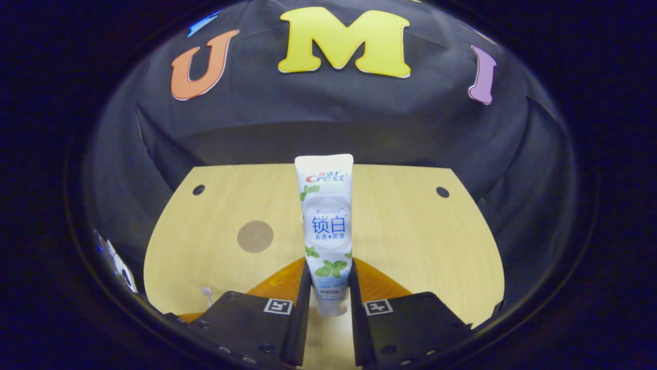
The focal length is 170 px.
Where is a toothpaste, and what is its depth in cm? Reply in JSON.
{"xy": [322, 170], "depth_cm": 10.5}
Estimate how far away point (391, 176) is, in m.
0.414
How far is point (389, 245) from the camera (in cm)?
27.7
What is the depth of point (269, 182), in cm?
39.0
